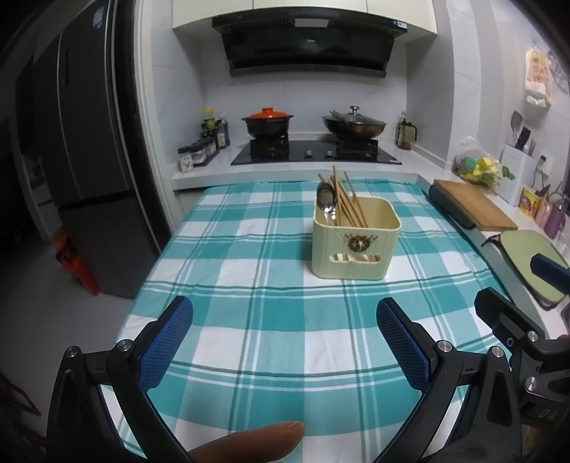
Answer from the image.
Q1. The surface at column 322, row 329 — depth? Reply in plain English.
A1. In camera coordinates, the surface at column 322, row 329 has a depth of 334 millimeters.

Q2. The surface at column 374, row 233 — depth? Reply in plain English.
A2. In camera coordinates, the surface at column 374, row 233 has a depth of 349 millimeters.

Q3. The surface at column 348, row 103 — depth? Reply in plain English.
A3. In camera coordinates, the surface at column 348, row 103 has a depth of 1103 millimeters.

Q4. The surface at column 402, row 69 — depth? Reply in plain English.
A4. In camera coordinates, the surface at column 402, row 69 has a depth of 922 millimeters.

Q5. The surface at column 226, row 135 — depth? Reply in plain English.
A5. In camera coordinates, the surface at column 226, row 135 has a depth of 1183 millimeters.

